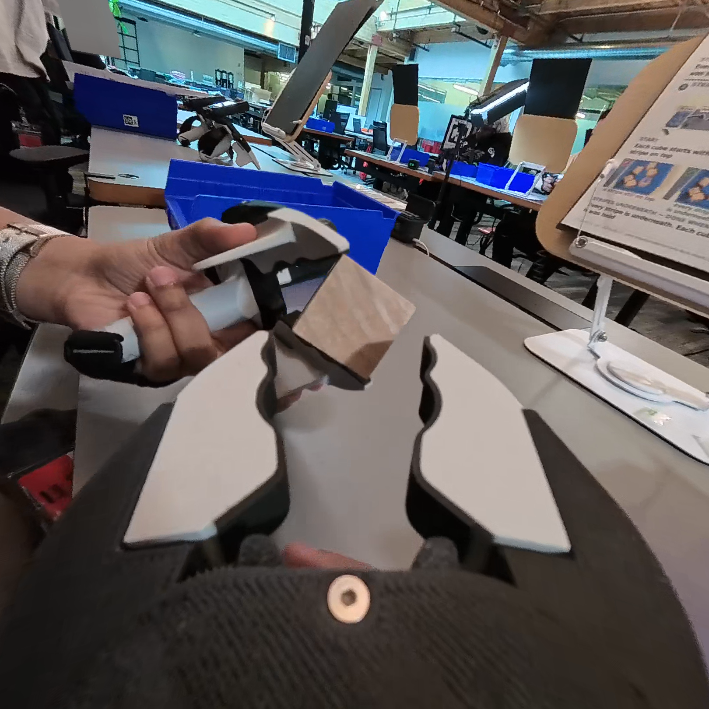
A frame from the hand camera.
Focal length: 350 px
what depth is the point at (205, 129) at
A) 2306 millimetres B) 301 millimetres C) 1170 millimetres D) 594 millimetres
C
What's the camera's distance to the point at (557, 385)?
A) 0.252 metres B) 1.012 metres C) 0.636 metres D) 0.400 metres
D
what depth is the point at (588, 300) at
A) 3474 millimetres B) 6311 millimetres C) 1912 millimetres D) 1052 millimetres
C
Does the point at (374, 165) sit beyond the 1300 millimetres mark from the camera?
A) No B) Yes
B
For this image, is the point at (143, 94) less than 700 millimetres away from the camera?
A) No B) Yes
A
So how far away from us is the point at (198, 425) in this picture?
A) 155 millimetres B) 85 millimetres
B
